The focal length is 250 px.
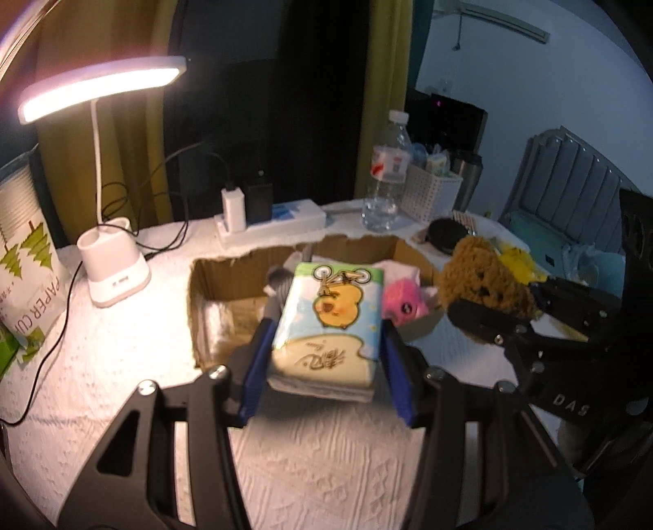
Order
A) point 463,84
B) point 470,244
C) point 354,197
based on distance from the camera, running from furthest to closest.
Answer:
point 463,84, point 354,197, point 470,244

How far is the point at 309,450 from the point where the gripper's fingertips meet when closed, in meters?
0.131

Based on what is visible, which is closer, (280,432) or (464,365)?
(280,432)

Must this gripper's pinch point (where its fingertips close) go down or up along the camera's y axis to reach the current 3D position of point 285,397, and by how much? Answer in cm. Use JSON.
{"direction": "down", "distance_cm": 9.0}

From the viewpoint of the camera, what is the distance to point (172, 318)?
25.2 centimetres

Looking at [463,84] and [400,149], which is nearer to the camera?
[400,149]

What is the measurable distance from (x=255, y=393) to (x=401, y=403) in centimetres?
5.3

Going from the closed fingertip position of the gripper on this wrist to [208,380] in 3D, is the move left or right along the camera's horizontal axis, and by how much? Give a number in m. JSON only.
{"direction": "left", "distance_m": 0.039}

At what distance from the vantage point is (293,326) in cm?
10.5

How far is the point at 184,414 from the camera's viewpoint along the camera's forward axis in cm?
6.3

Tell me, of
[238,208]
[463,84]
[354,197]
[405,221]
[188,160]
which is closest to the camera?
[238,208]

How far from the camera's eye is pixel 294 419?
191 mm

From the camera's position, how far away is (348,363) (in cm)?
9.4

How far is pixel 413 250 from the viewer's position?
1.005 feet

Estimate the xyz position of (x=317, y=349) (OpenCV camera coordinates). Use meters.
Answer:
(-0.003, 0.035, 0.097)

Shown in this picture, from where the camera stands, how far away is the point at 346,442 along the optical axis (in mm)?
178

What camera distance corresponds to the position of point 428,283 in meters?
0.285

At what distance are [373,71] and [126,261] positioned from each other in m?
0.975

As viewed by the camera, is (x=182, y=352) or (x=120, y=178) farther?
(x=120, y=178)

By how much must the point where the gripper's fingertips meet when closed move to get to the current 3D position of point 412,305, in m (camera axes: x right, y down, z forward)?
(0.089, 0.008, 0.108)

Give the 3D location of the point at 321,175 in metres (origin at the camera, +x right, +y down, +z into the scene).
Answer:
(-0.011, -0.380, 1.037)

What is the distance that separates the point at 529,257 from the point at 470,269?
37.3 centimetres

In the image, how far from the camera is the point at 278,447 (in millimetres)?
167

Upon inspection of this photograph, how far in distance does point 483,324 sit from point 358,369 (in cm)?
7.5

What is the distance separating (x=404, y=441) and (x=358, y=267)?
7.14 inches

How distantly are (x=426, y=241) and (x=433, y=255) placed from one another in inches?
1.42

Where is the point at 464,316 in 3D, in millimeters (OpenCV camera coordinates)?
(82, 31, 128)
